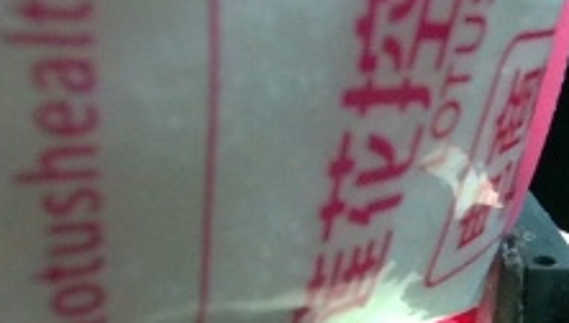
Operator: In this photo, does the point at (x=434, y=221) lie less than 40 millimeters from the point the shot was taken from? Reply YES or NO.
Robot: NO
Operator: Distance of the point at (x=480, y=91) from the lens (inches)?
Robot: ~2.0 inches
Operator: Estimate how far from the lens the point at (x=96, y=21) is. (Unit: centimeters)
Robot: ~4.0 centimeters
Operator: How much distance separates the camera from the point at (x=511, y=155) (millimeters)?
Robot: ~59 millimeters
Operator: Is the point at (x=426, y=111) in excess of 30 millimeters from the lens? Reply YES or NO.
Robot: YES
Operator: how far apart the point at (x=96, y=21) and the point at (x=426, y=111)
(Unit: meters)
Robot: ~0.028 meters
